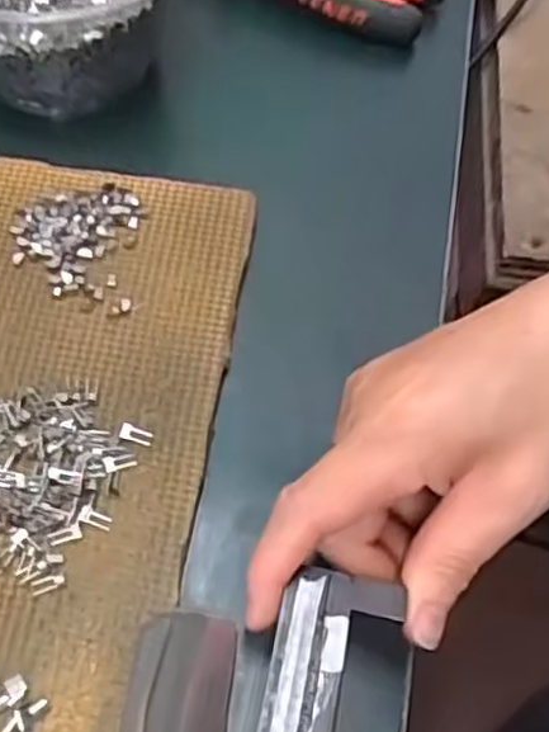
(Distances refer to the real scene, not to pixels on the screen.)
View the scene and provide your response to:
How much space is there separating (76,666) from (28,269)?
6.92 inches

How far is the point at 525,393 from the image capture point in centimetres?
25.4

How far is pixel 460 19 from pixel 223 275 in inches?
9.02

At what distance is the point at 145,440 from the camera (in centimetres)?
30.5

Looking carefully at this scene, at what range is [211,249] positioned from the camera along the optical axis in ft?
1.199

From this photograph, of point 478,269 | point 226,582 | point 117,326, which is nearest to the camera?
point 226,582

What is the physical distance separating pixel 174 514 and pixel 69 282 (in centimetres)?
11.7

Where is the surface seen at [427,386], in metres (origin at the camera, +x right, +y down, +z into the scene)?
(0.043, 0.008, 0.251)

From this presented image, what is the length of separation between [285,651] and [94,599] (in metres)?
0.070

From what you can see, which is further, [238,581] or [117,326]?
[117,326]

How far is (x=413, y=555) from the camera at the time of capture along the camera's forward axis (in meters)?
0.261

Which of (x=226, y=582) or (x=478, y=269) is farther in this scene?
(x=478, y=269)

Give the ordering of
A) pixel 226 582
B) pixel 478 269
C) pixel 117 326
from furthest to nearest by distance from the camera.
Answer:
pixel 478 269 > pixel 117 326 > pixel 226 582

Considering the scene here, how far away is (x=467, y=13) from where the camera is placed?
0.500 m

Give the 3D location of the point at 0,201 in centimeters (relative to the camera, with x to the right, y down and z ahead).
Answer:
(-12.4, -7.2, 37.0)

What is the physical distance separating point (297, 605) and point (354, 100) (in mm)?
334

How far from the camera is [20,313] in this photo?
1.104 ft

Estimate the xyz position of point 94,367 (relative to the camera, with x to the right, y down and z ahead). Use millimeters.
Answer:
(-73, 1, 323)

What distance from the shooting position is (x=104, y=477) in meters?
0.290

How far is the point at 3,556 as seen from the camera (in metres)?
0.267

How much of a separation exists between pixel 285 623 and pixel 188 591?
0.047 m

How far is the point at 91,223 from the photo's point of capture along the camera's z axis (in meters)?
0.365

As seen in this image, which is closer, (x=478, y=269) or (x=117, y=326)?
(x=117, y=326)
